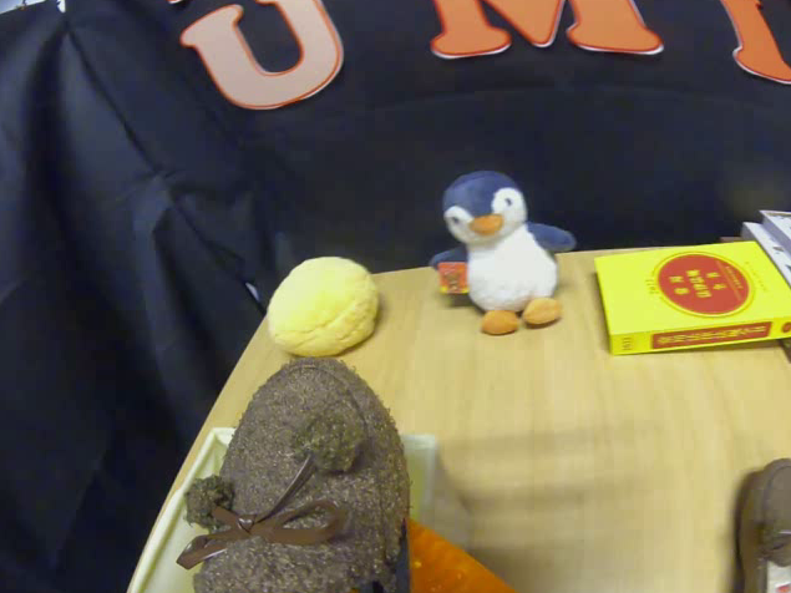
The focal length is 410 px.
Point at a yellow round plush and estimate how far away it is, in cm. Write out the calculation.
Location: (323, 307)
Edge pixels: (269, 307), (379, 307)
Span in pixels = 379 - 269 = 110 px
Real span ≈ 15.3 cm
Depth = focal length * real span / span in pixels = 410 * 15.3 / 110 = 57.0 cm
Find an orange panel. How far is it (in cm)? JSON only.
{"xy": [456, 589], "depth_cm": 9.0}
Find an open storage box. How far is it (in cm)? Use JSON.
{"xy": [151, 589], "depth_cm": 23.3}
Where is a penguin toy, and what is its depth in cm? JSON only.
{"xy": [502, 253], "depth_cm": 47.6}
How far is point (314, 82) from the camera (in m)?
0.541
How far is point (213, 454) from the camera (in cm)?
30.4
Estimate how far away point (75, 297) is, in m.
0.687
